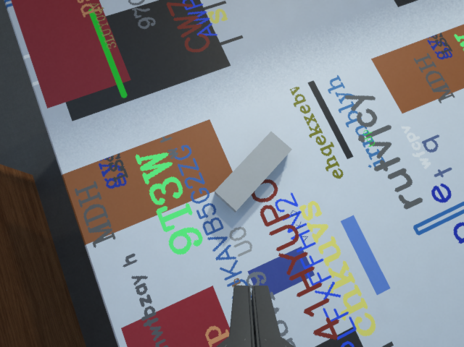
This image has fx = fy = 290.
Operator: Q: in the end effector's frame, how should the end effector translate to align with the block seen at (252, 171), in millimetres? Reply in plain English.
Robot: In the plane perpendicular to the gripper's axis, the tool must move to align with the block seen at (252, 171) by 9 mm right and 28 mm up.
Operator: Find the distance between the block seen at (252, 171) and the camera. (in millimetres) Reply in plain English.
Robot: From the viewpoint of this photo, the block seen at (252, 171) is 272 mm away.
